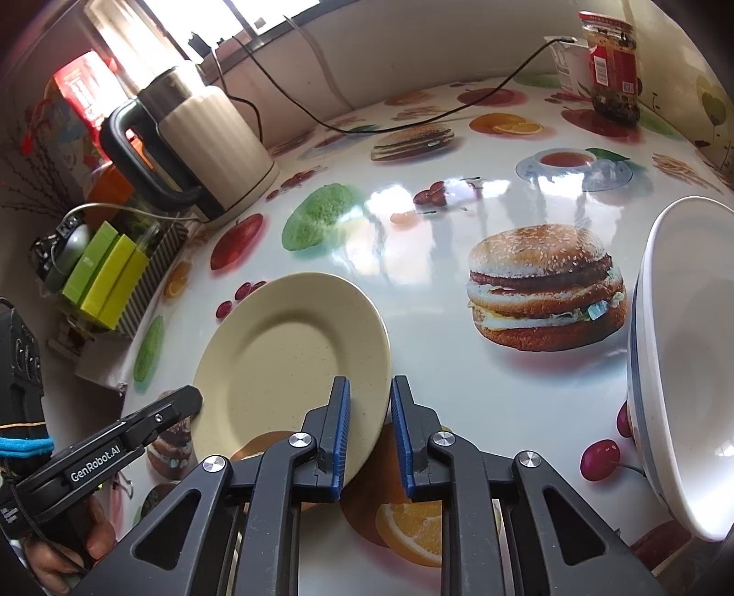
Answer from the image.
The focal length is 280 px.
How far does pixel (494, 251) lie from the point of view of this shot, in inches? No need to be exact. 6 inches.
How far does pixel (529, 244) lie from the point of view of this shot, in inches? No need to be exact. 6 inches.
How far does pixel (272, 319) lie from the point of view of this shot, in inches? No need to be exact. 7 inches.
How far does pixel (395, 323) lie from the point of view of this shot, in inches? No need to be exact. 6 inches.
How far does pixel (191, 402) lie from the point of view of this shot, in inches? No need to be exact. 6 inches.
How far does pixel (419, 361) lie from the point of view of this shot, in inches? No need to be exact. 5 inches.
